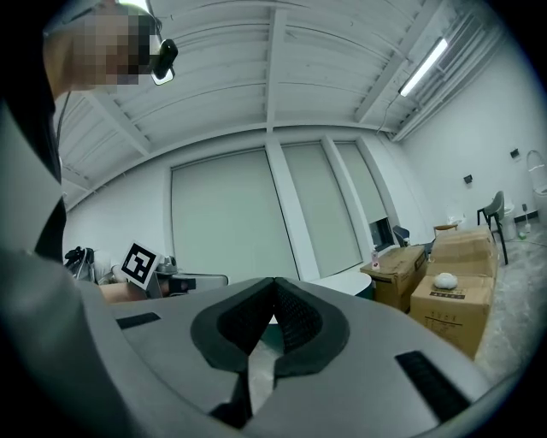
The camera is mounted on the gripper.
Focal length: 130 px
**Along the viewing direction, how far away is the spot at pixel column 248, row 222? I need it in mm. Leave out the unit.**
1751

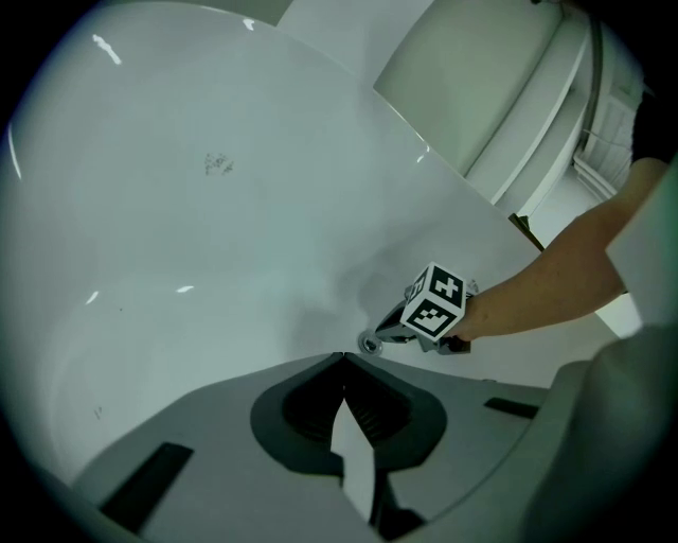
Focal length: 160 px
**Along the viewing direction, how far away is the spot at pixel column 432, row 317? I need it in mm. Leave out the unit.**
200

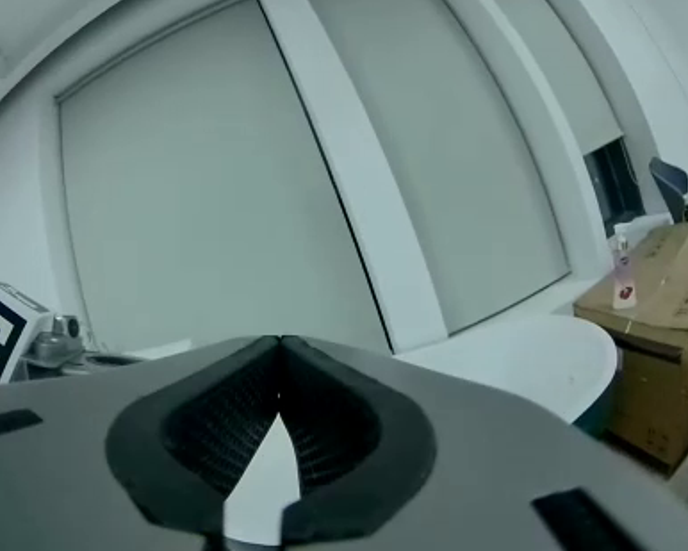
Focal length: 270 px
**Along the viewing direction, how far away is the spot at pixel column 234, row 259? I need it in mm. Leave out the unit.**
1238

